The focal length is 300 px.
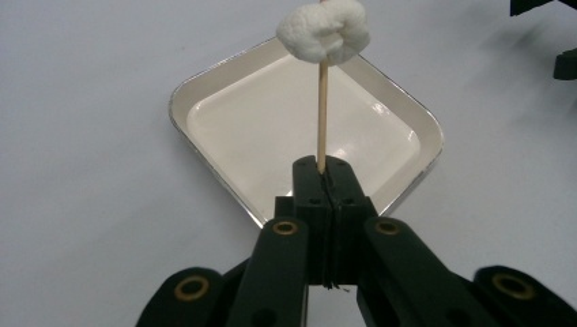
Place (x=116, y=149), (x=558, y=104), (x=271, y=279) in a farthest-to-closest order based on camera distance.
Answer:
(x=558, y=104)
(x=116, y=149)
(x=271, y=279)

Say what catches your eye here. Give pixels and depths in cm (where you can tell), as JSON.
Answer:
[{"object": "thin wooden skewer", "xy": [323, 115]}, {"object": "shallow cream metal tray", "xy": [206, 89], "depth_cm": 21.2}]

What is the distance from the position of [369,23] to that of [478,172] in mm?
175

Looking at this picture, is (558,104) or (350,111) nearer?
(350,111)

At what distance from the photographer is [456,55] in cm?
28.9

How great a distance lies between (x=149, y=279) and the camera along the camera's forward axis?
15.5 centimetres

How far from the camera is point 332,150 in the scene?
20.9 cm

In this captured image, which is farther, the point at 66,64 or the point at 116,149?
the point at 66,64

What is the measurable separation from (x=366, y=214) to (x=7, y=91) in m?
0.249

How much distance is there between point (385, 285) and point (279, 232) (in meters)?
0.025

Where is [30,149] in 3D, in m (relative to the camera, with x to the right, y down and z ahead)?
(-0.159, -0.009, 0.180)

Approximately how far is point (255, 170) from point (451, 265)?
0.447ft

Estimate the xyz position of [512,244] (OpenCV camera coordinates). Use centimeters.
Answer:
(14.9, 5.4, 19.5)

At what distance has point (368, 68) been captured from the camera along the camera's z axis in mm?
235

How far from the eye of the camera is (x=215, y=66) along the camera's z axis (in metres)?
0.209

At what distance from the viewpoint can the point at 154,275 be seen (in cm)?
15.6

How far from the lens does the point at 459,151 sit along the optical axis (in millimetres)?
228

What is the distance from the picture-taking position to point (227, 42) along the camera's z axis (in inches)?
9.89
